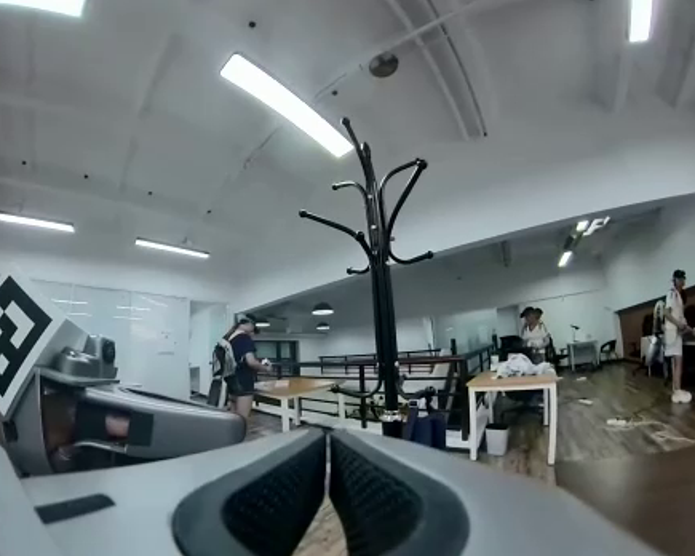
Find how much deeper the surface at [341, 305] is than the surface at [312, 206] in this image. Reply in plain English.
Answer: Close to 1.81 m.
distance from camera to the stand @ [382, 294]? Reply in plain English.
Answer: I'd say 0.57 m.
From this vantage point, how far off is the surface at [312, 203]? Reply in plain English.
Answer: 3.80 m or so.
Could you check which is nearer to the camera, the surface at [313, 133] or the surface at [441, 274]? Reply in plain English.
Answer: The nearer one is the surface at [313, 133].
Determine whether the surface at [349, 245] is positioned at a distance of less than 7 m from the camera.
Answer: Yes
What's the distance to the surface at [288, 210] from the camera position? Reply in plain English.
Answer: I'd estimate 4.04 m.
